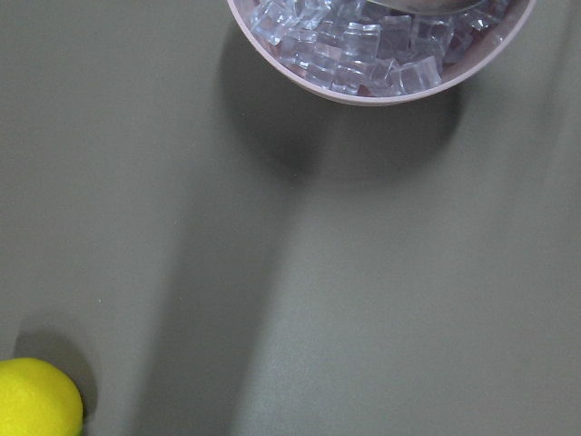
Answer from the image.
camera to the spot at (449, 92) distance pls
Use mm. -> Maybe 345 mm.
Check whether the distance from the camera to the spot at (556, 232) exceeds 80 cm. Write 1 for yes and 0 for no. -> 0
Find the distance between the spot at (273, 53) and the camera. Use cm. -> It's about 29.5 cm away.
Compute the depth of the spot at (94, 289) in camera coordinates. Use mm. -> 366 mm from the camera.
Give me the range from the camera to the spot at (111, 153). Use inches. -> 14.3 in, roughly.
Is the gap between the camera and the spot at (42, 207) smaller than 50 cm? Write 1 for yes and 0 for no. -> 1
